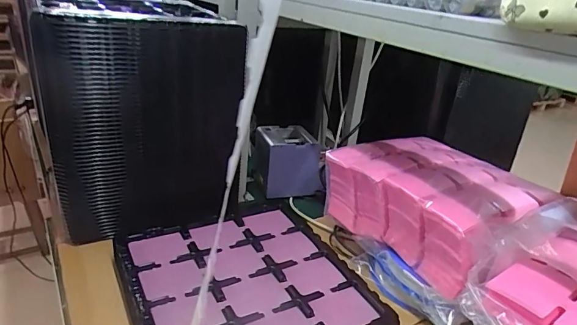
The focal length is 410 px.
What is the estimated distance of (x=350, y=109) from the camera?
39.33 inches

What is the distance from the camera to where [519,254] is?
554mm

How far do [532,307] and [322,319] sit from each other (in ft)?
0.874

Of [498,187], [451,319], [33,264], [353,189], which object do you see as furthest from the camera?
[33,264]

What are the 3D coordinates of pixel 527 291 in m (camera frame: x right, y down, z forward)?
(0.297, 0.160, 0.508)

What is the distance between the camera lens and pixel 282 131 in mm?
1021

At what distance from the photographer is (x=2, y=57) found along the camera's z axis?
2.172 metres

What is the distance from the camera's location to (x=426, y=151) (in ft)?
2.516

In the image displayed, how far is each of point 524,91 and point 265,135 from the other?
64.4 centimetres

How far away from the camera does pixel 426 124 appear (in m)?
1.025

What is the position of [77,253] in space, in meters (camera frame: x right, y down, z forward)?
(-0.381, 0.165, 0.737)

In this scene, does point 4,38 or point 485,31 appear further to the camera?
point 4,38

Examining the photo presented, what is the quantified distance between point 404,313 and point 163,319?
38.3 cm

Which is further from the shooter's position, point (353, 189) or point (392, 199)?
point (353, 189)

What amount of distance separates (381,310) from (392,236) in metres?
0.132

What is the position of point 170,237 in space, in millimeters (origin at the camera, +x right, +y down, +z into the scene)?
(-210, 133, 725)

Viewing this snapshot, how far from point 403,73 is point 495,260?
0.539 meters

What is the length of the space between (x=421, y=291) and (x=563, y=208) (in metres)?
0.245

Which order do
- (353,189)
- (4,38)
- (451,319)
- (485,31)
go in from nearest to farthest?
(485,31) → (451,319) → (353,189) → (4,38)

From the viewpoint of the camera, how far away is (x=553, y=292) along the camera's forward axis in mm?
497

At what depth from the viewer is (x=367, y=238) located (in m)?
0.746

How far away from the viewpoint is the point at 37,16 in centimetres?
61.9

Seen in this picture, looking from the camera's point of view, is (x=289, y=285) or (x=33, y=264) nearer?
(x=289, y=285)
